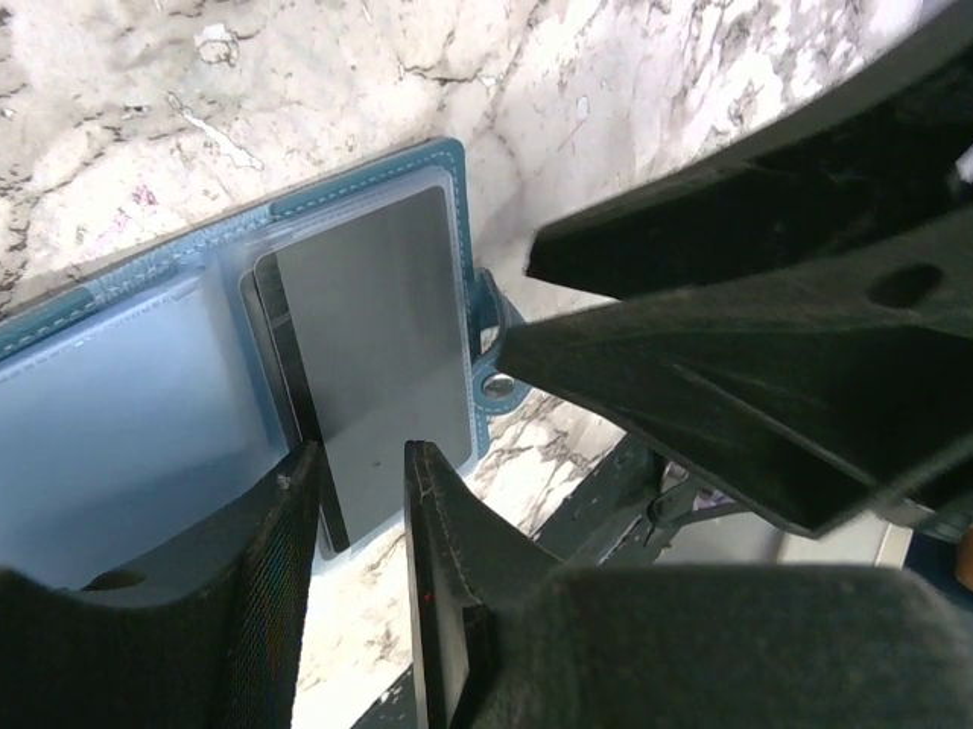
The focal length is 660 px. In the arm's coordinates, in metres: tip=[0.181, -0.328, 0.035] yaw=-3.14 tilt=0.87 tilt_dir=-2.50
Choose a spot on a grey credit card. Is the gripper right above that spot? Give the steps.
Grey credit card: at (382, 342)
Going straight down, the gripper lands at: (323, 433)
Error right in the image ≈ 0.019 m
Error up in the image ≈ 0.019 m
Image right, in the arm's axes = (cos(yaw), sin(yaw)) = (cos(-3.14), sin(-3.14)) = (-1.000, -0.002)
Image up, in the arm's axes = (-sin(yaw), cos(yaw)) = (0.002, -1.000)
Move = error right * image right + error up * image up = 0.019 * (-1.000, -0.002) + 0.019 * (0.002, -1.000) = (-0.019, -0.019) m
New position = tip + move = (0.181, -0.328) + (-0.019, -0.019) = (0.162, -0.347) m
Length of the move = sqrt((-0.019)^2 + (-0.019)^2) = 0.027 m
Lined up (within 0.02 m)? 0.027 >= 0.02, so no
